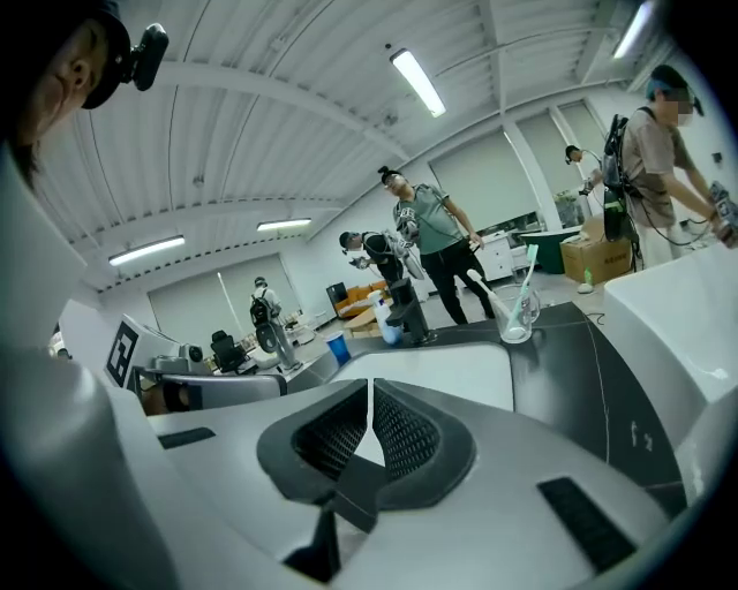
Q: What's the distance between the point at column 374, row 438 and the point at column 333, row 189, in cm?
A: 403.4cm or so.
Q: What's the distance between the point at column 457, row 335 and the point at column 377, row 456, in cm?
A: 34.2cm or so.
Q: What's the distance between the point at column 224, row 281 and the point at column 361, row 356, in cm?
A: 460.0cm or so.
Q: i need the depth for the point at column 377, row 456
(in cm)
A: Depth: 19.5cm.
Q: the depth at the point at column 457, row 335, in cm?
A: It's roughly 42.8cm from the lens.
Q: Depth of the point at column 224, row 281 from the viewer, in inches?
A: It's roughly 137.5in from the lens.
